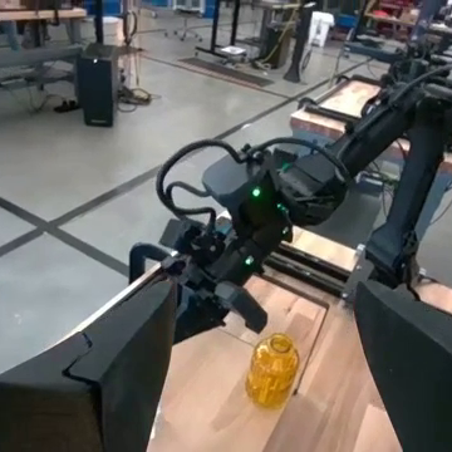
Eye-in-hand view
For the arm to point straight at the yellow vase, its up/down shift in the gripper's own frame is 268 millimeters down.
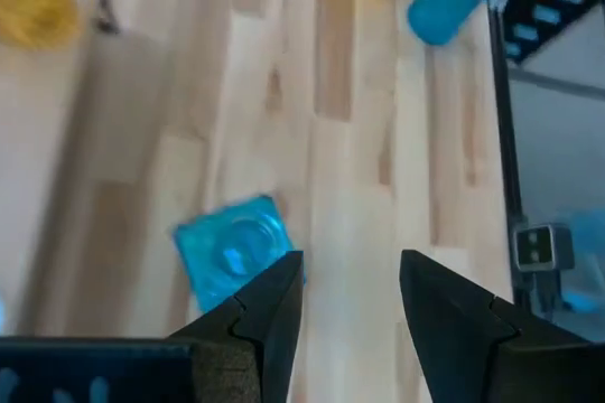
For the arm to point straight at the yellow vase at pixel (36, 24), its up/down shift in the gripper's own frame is 88 millimeters up.
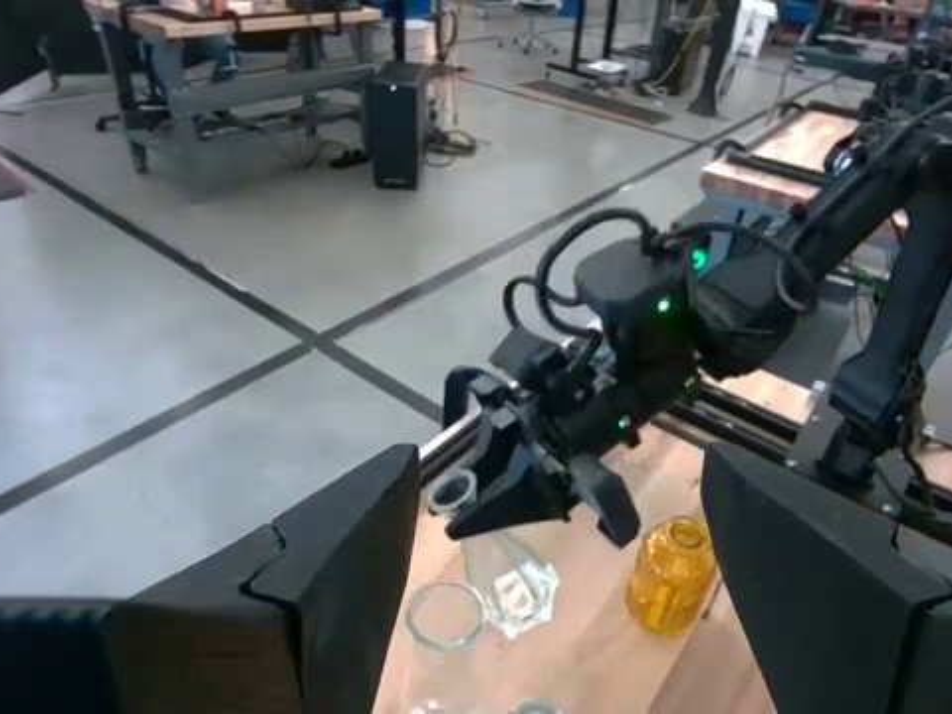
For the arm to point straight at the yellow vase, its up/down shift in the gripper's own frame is 282 millimeters down.
